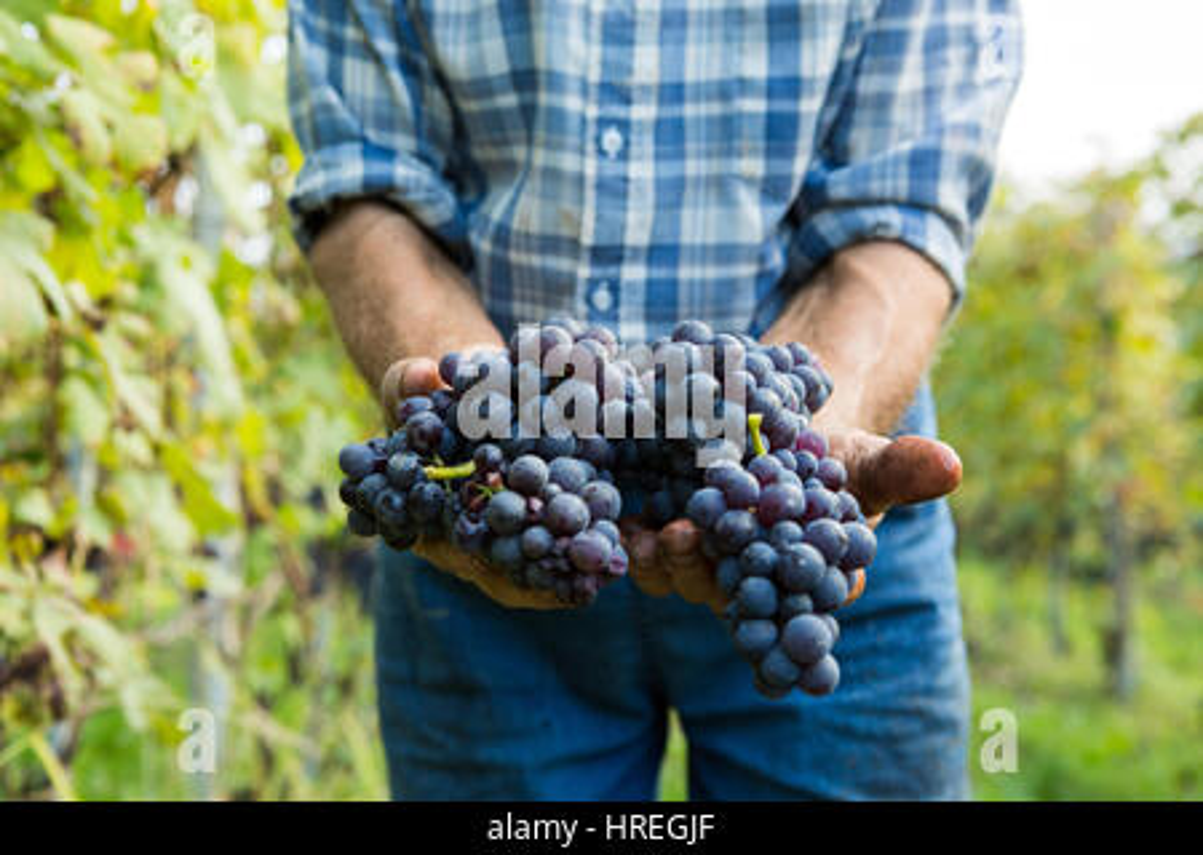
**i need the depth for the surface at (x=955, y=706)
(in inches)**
43.4 inches

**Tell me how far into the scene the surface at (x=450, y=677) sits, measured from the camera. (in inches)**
43.5 inches

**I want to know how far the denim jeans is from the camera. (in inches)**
42.6 inches

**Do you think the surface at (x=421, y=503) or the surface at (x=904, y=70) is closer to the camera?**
the surface at (x=421, y=503)

